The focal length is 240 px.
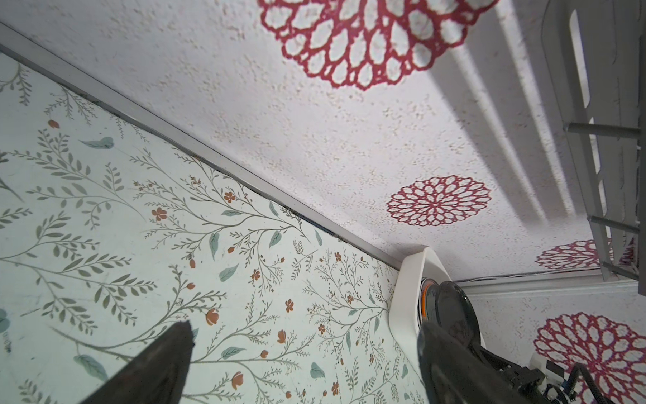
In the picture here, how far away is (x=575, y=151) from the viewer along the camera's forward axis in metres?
0.19

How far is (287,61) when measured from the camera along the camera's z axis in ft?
0.83

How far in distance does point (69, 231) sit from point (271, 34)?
0.849 feet

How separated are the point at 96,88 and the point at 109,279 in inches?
8.26

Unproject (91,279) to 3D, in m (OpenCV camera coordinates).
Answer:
(-0.216, 0.068, 0.206)

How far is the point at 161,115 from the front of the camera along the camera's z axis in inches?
12.26

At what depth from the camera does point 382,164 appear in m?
0.39

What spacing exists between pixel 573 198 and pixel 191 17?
0.59 metres

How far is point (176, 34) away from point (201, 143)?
0.481 feet

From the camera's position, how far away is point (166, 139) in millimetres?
300

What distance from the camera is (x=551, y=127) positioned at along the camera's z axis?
310 millimetres

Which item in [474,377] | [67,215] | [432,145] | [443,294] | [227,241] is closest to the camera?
[474,377]

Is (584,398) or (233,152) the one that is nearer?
(233,152)

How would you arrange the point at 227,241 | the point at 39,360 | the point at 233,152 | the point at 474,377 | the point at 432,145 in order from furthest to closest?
the point at 233,152 → the point at 432,145 → the point at 227,241 → the point at 39,360 → the point at 474,377

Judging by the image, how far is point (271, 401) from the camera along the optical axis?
0.30m

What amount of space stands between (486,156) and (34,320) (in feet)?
1.70

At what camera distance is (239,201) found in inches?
13.62

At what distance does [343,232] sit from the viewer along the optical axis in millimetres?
526

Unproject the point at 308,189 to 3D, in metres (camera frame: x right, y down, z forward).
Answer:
(-0.031, -0.021, 0.448)

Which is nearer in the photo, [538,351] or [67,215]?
[67,215]

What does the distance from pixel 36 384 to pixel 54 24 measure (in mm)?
315

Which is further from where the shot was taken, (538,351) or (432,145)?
(538,351)

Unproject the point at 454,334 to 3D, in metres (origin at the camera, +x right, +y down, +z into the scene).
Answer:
(0.297, 0.284, 0.580)
